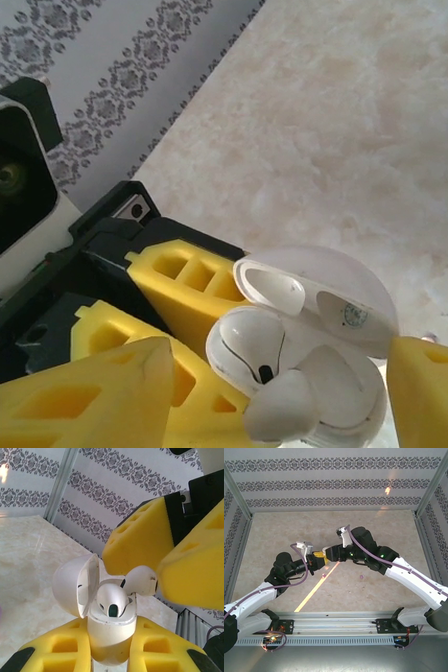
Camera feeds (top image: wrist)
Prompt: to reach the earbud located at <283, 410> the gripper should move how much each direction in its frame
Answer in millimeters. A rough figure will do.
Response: Right: 0 millimeters, down: 5 millimeters and back: 10 millimeters.

